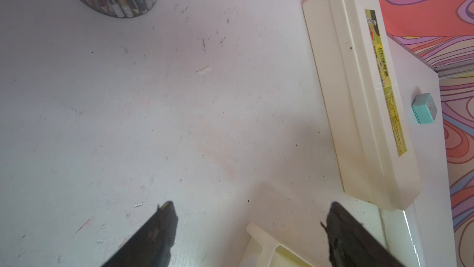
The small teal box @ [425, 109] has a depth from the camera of 49.2cm.
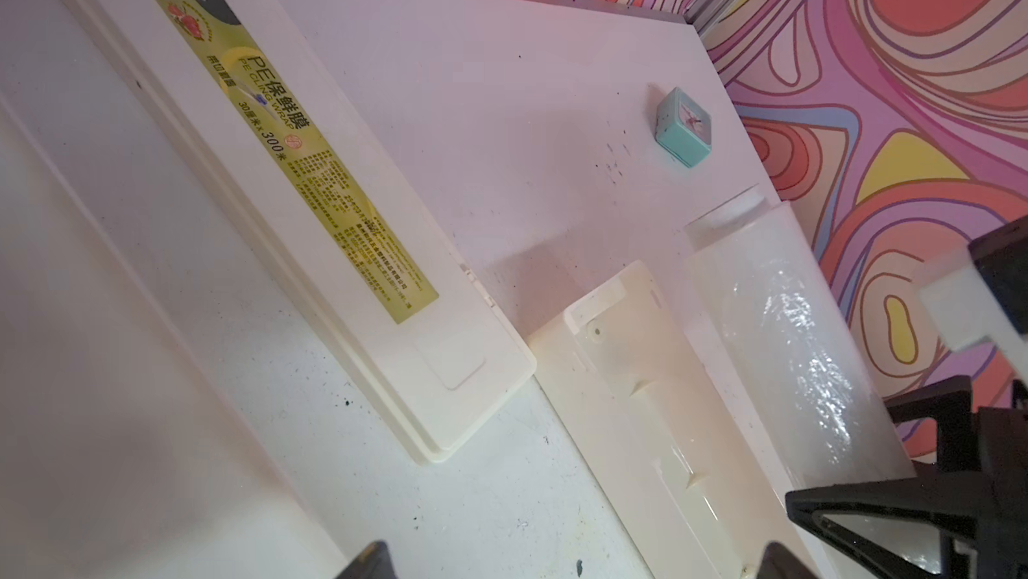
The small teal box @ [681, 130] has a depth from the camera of 46.6cm.
